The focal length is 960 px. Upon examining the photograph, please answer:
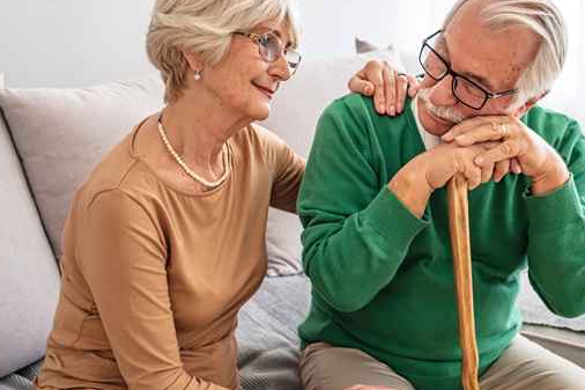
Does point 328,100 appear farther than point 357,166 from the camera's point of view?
Yes

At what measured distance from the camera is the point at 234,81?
4.72ft

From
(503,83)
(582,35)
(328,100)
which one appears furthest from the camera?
(582,35)

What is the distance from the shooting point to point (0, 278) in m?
1.73

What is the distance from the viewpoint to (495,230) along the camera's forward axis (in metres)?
1.58

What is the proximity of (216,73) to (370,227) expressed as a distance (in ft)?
1.07

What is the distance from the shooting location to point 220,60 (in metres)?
1.42

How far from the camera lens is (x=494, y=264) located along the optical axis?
160 cm

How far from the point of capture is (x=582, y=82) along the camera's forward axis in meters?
3.06

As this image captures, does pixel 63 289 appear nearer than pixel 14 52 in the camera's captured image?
Yes

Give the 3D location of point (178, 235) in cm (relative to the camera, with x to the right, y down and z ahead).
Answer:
(-17, 6, 143)

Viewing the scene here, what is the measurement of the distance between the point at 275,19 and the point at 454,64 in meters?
0.28

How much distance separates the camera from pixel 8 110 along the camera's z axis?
1932 millimetres

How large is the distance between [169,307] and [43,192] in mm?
646

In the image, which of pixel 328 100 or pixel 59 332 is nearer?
pixel 59 332

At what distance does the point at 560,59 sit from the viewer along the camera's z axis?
1.42 metres

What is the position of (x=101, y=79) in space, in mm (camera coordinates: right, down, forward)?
(-502, -303, 2523)

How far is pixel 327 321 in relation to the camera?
167cm

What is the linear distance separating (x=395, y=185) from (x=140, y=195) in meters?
0.38

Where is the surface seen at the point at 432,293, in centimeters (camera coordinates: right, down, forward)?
(23, 16, 156)

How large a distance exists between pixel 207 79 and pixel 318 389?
0.55 meters

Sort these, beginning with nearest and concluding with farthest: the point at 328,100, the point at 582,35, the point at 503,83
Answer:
the point at 503,83 → the point at 328,100 → the point at 582,35

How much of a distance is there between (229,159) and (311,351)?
0.38 meters
